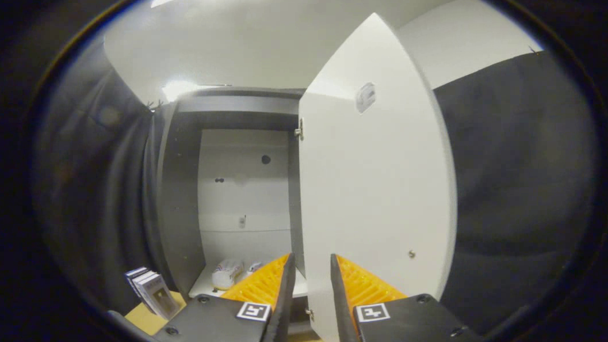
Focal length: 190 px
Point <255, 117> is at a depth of 53.2 cm.
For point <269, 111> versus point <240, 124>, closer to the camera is point <269, 111>.
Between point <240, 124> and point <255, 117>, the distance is 12.5 cm.
